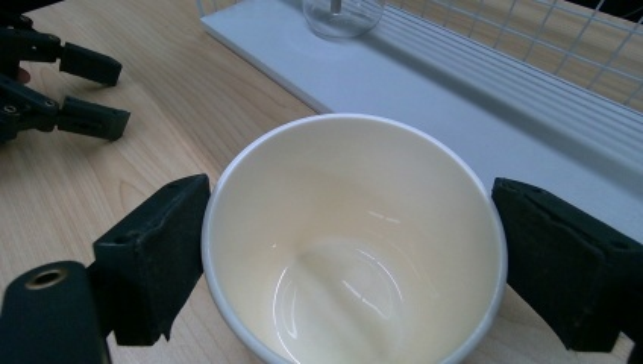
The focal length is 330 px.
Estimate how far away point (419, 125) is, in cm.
22.5
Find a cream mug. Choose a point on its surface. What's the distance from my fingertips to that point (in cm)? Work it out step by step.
Where the fingertips would meet: pixel (347, 201), depth ≈ 11.2 cm
Cream mug: pixel (355, 254), depth ≈ 14.6 cm
Forward = object depth − fingertip depth = 14.6 − 11.2 = 3.4 cm
Right of the fingertips ≈ 0.6 cm
Down from the fingertips ≈ 2.5 cm
Distance = √(forward² + right² + down²) = √(3.4² + 0.6² + 2.5²) = 4.3 cm
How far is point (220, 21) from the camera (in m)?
0.322
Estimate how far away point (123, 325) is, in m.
0.065
